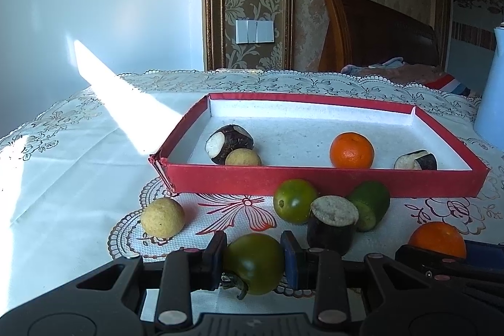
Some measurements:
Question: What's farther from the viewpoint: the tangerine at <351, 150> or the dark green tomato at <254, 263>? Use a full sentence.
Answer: Comparing the dark green tomato at <254, 263> and the tangerine at <351, 150>, the more distant object is the tangerine.

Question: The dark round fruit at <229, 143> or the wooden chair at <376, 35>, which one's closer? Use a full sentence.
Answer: Between the dark round fruit at <229, 143> and the wooden chair at <376, 35>, the nearer to the camera turns out to be the dark round fruit.

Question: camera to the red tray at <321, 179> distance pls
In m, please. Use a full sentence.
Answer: The distance from the camera to the red tray at <321, 179> is 0.206 m.

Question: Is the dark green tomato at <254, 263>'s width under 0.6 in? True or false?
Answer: False.

